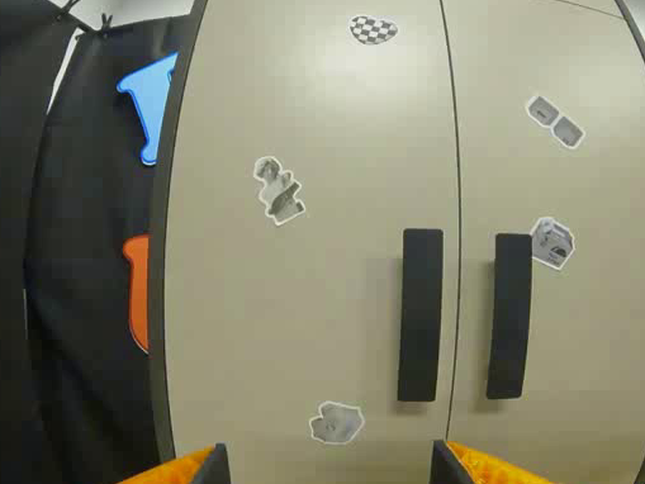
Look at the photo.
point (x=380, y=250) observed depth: 0.313 meters
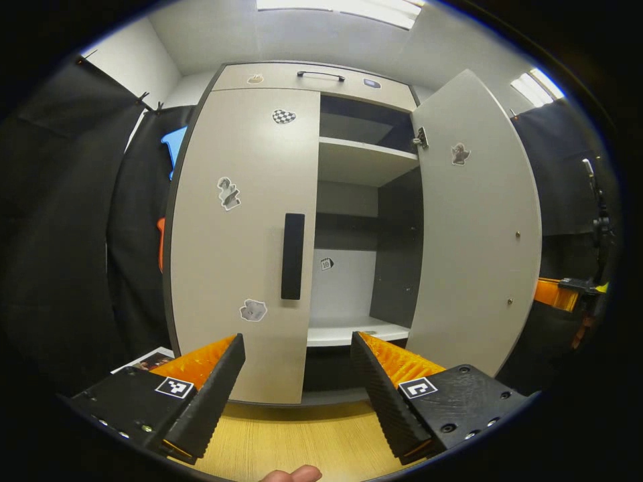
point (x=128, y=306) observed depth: 0.547 meters
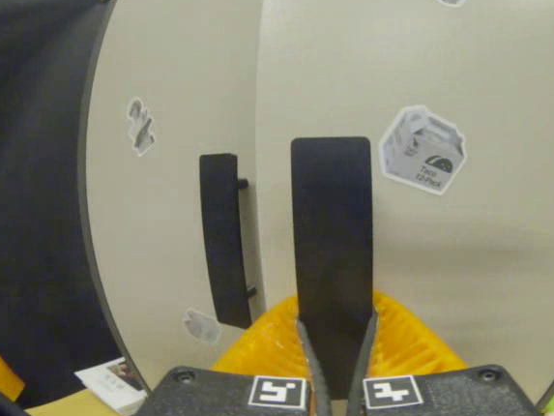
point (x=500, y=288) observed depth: 0.129 meters
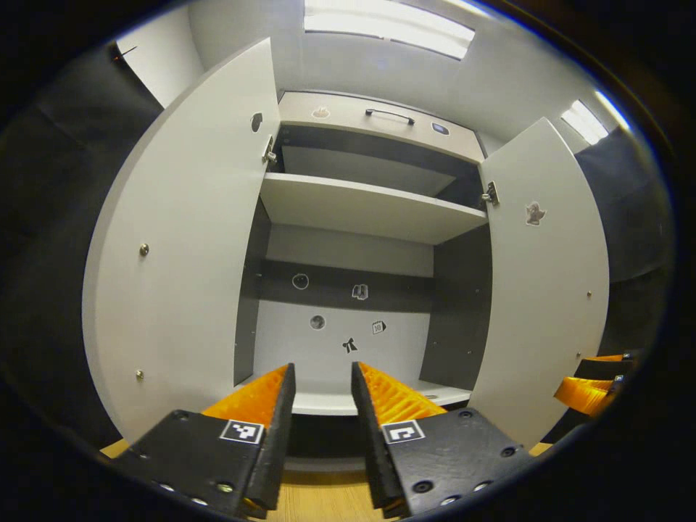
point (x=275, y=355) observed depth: 0.570 meters
